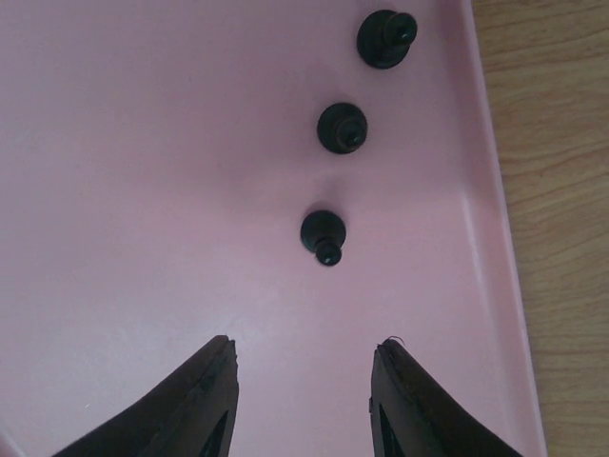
Input: Depth reading at the surface at (75, 370)? No need to be exact.
Output: about 0.14 meters
Input: What's the camera's distance to the surface at (445, 260)? No need to be exact.
Output: about 0.14 meters
Input: What is the distance between the surface at (370, 288) and the surface at (446, 221), measured point to point? No need to be exact.
Output: about 0.04 meters
Input: What's the range from the camera to the surface at (335, 109)? No need to be exact.
Output: about 0.11 meters
Input: Could you estimate how far the surface at (370, 288) is from the camera? No need to be exact.
Output: about 0.14 meters
Input: How far away does the surface at (446, 221) sit from the point where this was shot? No need to be exact.
Output: about 0.13 meters
Input: Tell which is farther away: the surface at (572, 309) or the surface at (296, 75).
Output: the surface at (572, 309)
